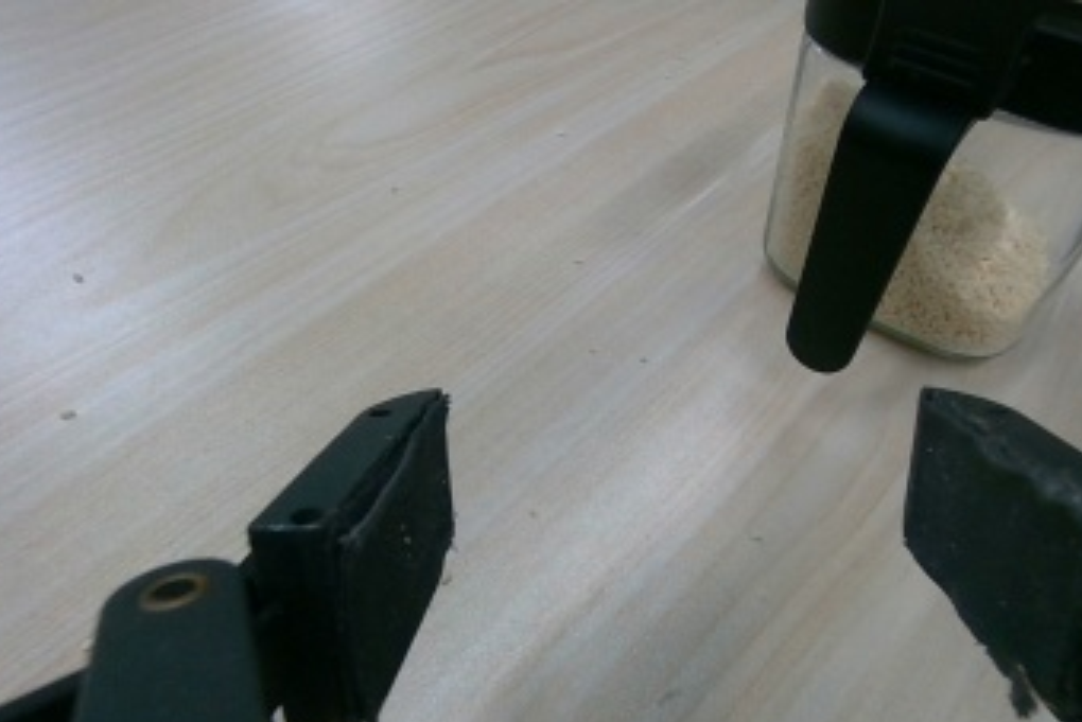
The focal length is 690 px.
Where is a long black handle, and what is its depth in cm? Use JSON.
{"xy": [905, 128], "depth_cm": 11.6}
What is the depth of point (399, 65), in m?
0.272
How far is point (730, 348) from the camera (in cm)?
18.2
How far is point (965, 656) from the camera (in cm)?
13.4
